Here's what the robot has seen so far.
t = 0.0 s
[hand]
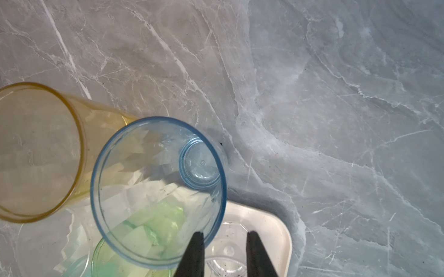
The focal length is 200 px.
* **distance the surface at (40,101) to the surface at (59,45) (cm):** 20.0
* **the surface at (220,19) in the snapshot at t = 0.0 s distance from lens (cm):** 25.7
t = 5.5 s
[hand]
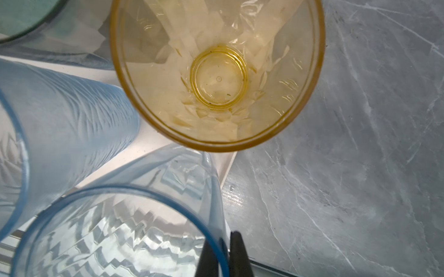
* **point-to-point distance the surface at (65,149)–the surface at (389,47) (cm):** 30.4
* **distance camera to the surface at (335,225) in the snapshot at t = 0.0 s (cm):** 24.5
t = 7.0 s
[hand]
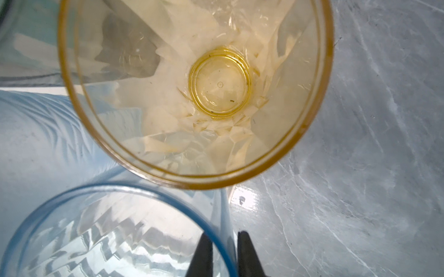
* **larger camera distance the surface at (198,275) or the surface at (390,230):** surface at (390,230)
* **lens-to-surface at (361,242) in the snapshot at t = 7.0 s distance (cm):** 22.0
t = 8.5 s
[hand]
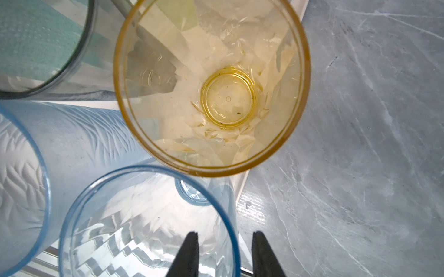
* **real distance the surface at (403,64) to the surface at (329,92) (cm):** 8.1
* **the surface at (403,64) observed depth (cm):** 20.6
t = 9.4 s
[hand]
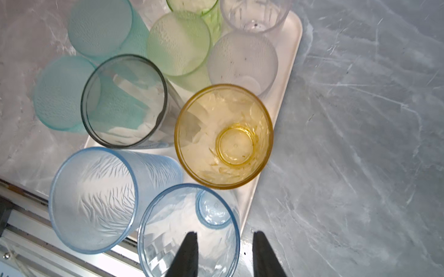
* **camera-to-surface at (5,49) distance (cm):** 38.8
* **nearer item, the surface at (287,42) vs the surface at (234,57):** surface at (234,57)
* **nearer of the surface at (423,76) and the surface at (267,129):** surface at (267,129)
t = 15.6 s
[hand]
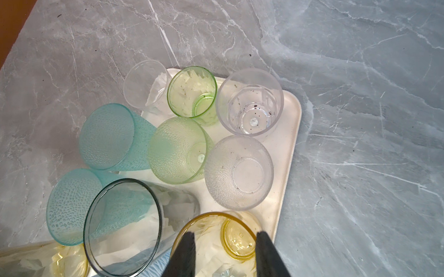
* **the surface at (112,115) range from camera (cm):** 25.9
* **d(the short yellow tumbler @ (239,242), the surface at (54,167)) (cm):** 38.0
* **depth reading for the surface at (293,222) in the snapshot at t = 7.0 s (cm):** 22.0
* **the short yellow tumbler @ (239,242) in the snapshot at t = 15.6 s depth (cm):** 30.0
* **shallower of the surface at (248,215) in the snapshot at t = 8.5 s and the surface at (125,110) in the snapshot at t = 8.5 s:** surface at (125,110) in the snapshot at t = 8.5 s
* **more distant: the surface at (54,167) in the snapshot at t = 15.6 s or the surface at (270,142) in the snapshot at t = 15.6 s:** surface at (54,167) in the snapshot at t = 15.6 s
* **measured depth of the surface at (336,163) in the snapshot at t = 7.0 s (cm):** 20.7
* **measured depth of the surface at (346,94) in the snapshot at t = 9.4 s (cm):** 29.5
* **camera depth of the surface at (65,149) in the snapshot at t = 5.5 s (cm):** 10.1
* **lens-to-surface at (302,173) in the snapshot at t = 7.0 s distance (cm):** 21.1
